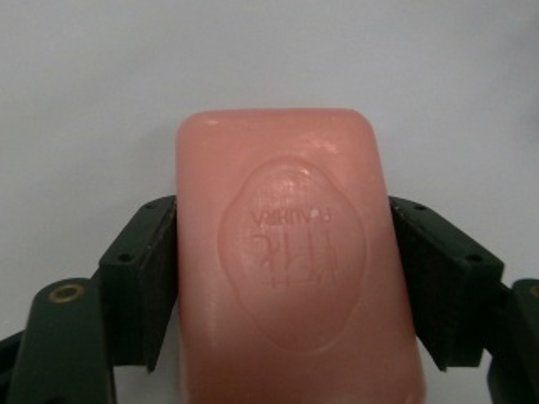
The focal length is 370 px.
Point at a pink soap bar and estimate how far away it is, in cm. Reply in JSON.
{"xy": [298, 335], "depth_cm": 7.2}
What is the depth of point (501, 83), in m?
0.133
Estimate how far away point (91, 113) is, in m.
0.120
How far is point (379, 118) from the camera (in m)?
0.125
